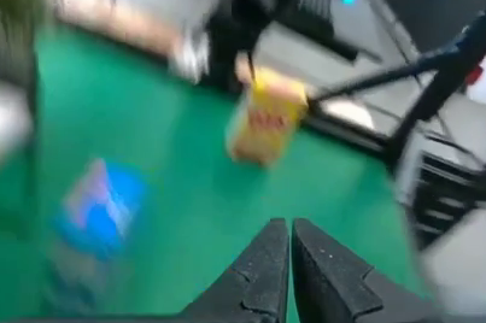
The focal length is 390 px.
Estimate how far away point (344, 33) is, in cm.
108.1
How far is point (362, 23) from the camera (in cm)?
125.1
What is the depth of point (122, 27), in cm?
70.9
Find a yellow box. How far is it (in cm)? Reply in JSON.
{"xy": [270, 112], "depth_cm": 53.2}
